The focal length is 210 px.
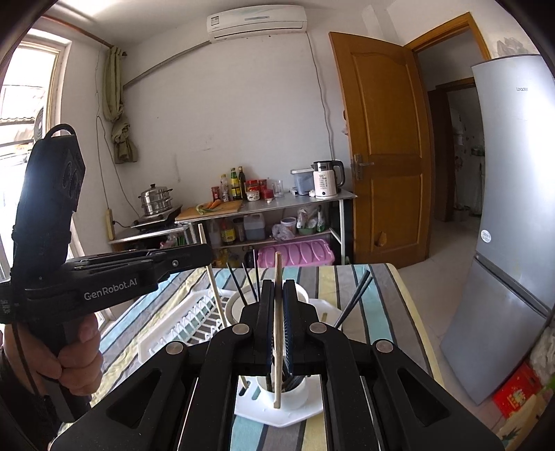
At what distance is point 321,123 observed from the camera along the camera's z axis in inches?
61.39

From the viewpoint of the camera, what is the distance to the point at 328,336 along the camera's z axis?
73 millimetres

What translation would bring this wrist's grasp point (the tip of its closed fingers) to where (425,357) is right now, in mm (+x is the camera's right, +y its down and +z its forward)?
(259, 179, 127)

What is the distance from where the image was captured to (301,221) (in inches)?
65.27

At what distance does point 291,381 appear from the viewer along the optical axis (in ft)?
0.759

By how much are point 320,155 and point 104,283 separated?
1.761m

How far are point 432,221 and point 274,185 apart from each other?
144.4cm

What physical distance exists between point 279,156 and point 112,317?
1.844 m

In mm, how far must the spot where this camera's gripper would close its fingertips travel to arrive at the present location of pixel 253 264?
1649

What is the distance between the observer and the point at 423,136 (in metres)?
1.265

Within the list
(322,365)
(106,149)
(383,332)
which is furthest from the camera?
(106,149)

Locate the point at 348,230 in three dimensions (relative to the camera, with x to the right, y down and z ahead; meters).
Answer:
(0.551, -0.017, 1.558)

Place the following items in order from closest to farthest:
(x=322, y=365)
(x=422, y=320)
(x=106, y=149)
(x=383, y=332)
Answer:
(x=322, y=365), (x=383, y=332), (x=422, y=320), (x=106, y=149)

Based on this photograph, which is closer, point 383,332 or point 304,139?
point 383,332

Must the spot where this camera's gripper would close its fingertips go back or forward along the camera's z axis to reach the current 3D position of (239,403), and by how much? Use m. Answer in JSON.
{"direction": "forward", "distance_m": 0.113}

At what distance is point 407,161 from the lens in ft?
4.384

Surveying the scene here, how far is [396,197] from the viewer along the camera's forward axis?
1.431m

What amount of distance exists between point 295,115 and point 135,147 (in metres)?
1.428

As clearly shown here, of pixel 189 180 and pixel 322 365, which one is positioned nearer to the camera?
pixel 322 365

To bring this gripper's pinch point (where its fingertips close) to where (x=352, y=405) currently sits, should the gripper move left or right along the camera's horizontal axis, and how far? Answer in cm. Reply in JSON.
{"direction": "right", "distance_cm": 2.0}

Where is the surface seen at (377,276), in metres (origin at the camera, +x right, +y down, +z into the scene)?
(0.273, 0.116, 0.516)

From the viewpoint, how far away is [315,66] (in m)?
1.375

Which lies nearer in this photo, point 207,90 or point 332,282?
point 332,282

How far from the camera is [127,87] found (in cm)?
128.8

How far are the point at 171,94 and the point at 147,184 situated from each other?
2.719 ft

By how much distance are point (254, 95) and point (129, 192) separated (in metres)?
1.370

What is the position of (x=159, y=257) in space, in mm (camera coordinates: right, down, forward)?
(-76, 16, 124)
